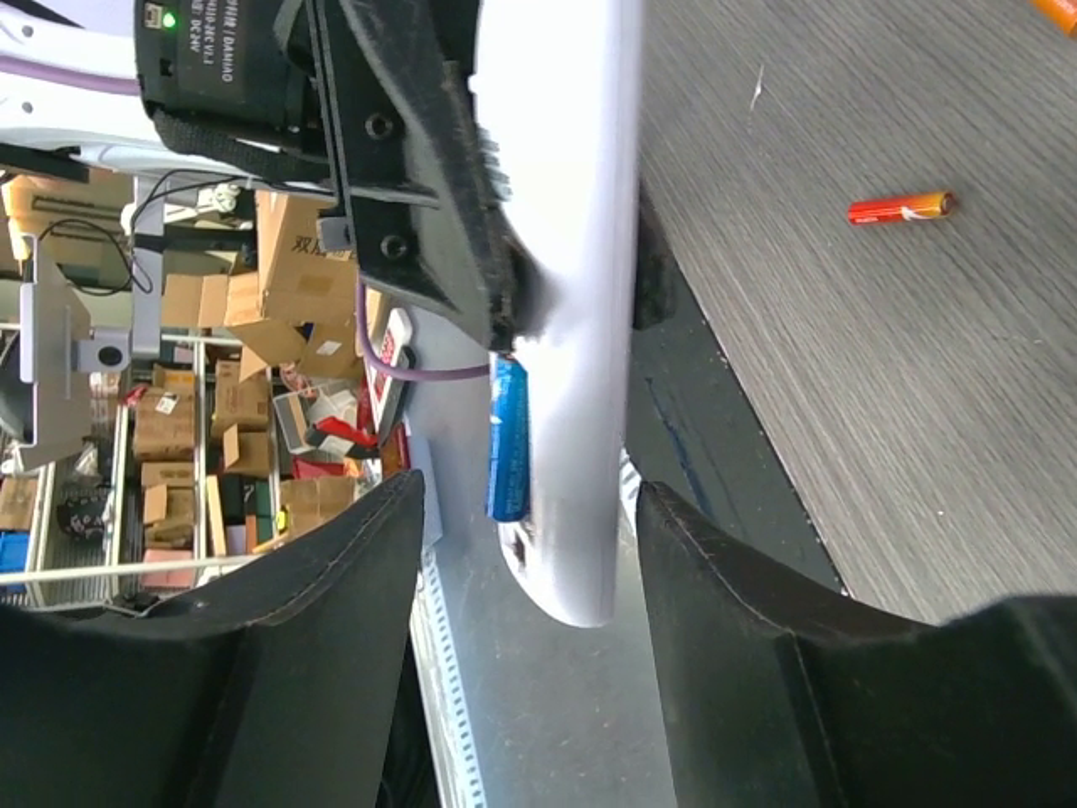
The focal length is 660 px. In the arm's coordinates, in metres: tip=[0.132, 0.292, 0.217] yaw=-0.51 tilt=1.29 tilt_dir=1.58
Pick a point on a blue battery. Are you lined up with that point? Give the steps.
Blue battery: pixel (510, 441)
Going straight down, the gripper lands at: (528, 483)
Gap right in the picture ~ 0.000 m
Gap up in the picture ~ 0.009 m
Picture right, in the arm's axes = (cos(yaw), sin(yaw)) = (cos(-0.51), sin(-0.51)) = (0.873, -0.488)
Picture up, in the arm's axes = (-sin(yaw), cos(yaw)) = (0.488, 0.873)
Move = gap right * picture right + gap up * picture up = 0.000 * (0.873, -0.488) + 0.009 * (0.488, 0.873) = (0.004, 0.008) m
New position = tip + move = (0.132, 0.292) + (0.004, 0.008) = (0.136, 0.300) m
Distance to move = sqrt(0.004**2 + 0.008**2) = 0.009 m
Lined up (within 0.02 m)? 0.009 < 0.02, so yes
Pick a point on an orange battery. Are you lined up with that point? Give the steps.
Orange battery: pixel (926, 206)
Going straight down, the gripper lands at: (528, 483)
Gap right in the picture ~ -0.010 m, ignoring height (the point only appears right of the landing spot because of the viewpoint)
Gap up in the picture ~ 0.111 m
Picture right, in the arm's axes = (cos(yaw), sin(yaw)) = (cos(-0.51), sin(-0.51)) = (0.873, -0.488)
Picture up, in the arm's axes = (-sin(yaw), cos(yaw)) = (0.488, 0.873)
Move = gap right * picture right + gap up * picture up = -0.010 * (0.873, -0.488) + 0.111 * (0.488, 0.873) = (0.045, 0.102) m
New position = tip + move = (0.132, 0.292) + (0.045, 0.102) = (0.177, 0.394) m
Distance to move = sqrt(0.045**2 + 0.102**2) = 0.111 m
Lined up (within 0.02 m)? 0.111 >= 0.02, so no
